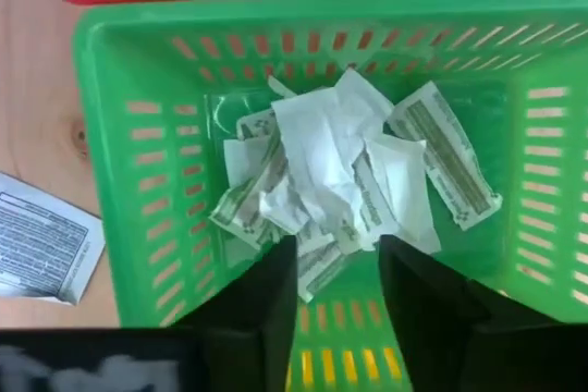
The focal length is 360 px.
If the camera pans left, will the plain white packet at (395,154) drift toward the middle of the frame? no
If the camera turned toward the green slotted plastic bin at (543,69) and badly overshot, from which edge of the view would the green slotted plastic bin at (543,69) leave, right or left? left
